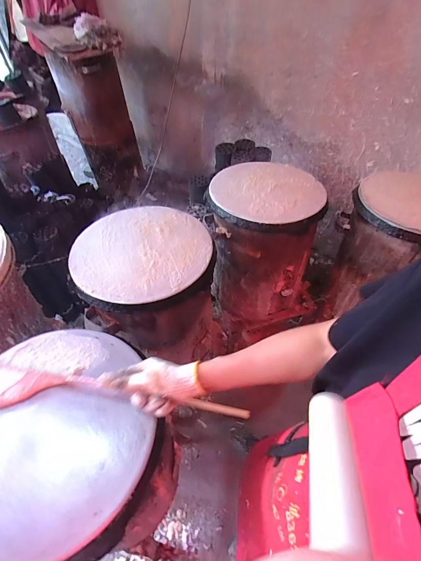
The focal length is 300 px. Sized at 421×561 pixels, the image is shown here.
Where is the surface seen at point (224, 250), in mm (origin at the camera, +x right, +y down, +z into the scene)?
(51, -110, 1088)

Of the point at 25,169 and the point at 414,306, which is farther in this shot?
the point at 25,169

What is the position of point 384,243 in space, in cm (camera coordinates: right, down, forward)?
(55.6, -11.9, 96.6)

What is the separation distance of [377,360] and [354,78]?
1584 mm

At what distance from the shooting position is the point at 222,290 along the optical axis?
1.258 m

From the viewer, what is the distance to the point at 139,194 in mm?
2369

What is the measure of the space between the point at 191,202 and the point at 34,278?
799 millimetres

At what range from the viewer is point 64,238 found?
54.88 inches

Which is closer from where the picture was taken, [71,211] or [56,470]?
[56,470]

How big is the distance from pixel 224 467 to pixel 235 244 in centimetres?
91.5

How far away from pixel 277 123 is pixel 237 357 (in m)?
1.630

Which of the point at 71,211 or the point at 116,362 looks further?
the point at 71,211

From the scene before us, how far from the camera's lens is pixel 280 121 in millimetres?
1696

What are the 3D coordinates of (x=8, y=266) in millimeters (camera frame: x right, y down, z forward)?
(-511, -35, 757)

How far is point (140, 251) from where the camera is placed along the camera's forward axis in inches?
31.60

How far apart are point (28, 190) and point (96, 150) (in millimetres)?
801

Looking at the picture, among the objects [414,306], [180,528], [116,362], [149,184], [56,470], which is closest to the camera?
[414,306]

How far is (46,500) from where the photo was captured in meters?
0.447

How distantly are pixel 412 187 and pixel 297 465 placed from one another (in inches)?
40.98

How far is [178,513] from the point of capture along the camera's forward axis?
44.06 inches

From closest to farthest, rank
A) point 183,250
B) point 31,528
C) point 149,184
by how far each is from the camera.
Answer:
point 31,528
point 183,250
point 149,184

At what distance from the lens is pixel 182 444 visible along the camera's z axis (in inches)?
49.44

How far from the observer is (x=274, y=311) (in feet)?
4.088
